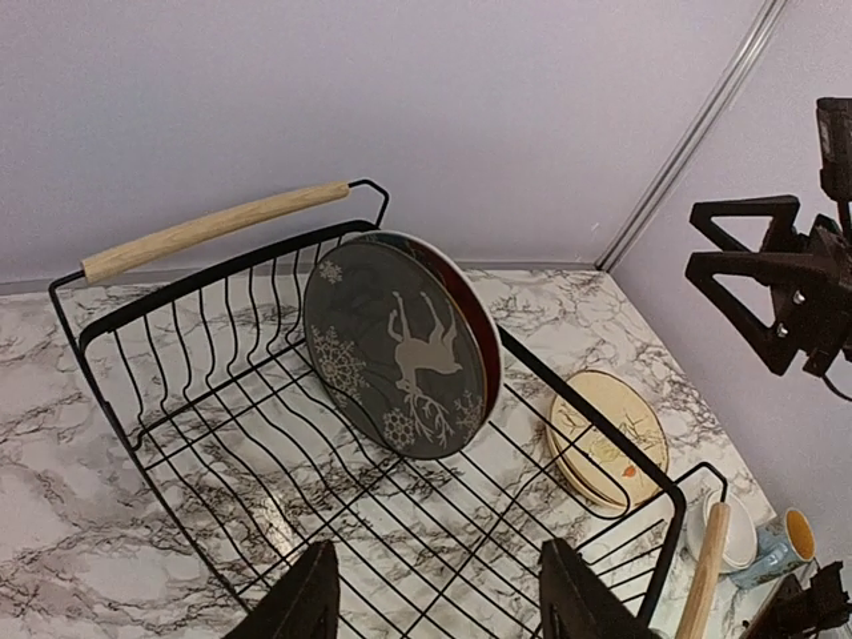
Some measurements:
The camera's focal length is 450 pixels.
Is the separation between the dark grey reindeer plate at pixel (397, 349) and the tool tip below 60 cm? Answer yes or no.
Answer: Yes.
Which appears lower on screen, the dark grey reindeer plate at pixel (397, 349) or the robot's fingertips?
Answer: The robot's fingertips are lower in the picture.
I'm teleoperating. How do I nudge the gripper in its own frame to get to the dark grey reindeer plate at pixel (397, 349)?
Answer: It's 3.6 cm left, 9.4 cm down and 29.8 cm forward in the gripper's frame.
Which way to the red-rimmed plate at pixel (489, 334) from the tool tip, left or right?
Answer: From what I can see, right.
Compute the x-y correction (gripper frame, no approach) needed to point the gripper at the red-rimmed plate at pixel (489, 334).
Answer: In gripper coordinates, pointing the fingers straight at the red-rimmed plate at pixel (489, 334) calls for a shift of 3.9 cm right and 5.6 cm down.
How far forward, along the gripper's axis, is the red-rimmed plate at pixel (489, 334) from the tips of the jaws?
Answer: About 24.6 cm.
